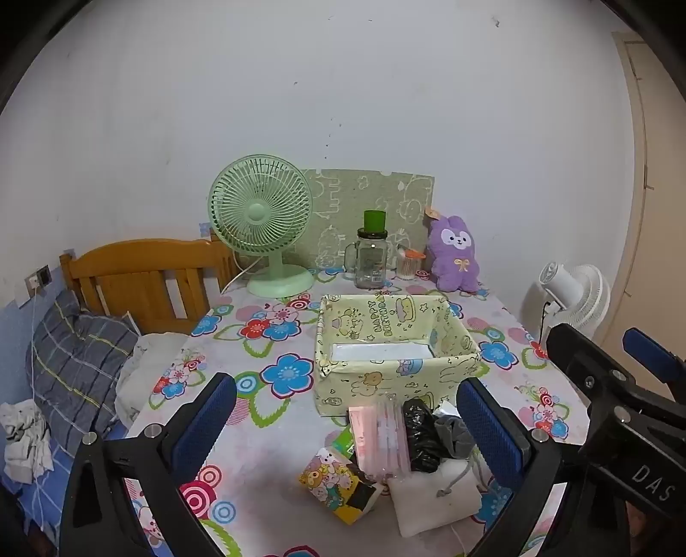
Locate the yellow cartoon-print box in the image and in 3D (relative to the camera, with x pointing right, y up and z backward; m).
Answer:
(388, 343), at (0.071, -0.073, -0.428)

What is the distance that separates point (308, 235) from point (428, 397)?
55.7 centimetres

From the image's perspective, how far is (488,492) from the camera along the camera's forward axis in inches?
7.92

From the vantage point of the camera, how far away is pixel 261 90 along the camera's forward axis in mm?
514

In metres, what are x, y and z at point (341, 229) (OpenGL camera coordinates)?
(-0.011, 0.194, -0.717)

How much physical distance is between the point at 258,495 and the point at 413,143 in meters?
0.787

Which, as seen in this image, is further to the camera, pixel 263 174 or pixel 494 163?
pixel 494 163

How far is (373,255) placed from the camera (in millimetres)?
609

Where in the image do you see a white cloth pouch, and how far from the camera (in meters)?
(433,497), 0.188 meters

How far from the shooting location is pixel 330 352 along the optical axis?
0.406m

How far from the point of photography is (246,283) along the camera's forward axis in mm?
661

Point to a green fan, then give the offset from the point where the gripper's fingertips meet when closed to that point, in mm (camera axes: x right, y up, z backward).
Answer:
(262, 223), offset (-160, 180, -343)

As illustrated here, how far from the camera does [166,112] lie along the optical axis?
1.638 feet

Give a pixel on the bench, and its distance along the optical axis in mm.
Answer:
(266, 484), 223 mm

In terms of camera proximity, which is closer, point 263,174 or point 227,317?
point 263,174

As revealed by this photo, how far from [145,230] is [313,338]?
702 millimetres

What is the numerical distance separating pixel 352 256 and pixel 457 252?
29.2 cm

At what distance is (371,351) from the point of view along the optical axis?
1.364ft

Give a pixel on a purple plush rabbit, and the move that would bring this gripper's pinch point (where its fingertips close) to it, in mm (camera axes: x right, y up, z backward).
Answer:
[457,253], offset (285, 152, -496)

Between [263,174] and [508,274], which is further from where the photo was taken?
[508,274]

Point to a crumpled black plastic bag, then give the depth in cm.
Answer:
(420,433), 25.6 cm

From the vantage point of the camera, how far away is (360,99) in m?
0.543

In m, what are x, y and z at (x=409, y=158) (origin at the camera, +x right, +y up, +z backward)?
(0.171, 0.380, -0.625)
